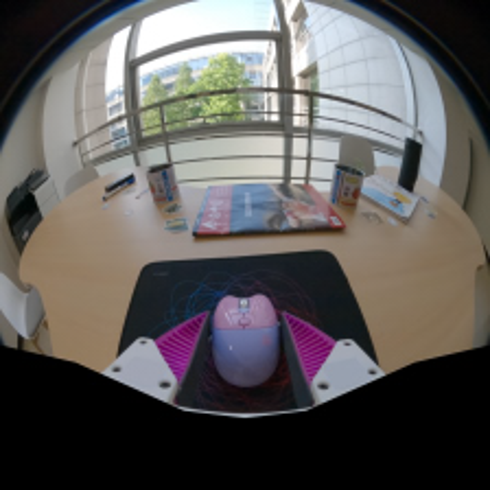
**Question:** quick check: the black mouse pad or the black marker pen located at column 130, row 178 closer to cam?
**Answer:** the black mouse pad

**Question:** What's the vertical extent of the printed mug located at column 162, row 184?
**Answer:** around 8 cm

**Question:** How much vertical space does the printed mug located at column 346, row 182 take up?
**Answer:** around 8 cm

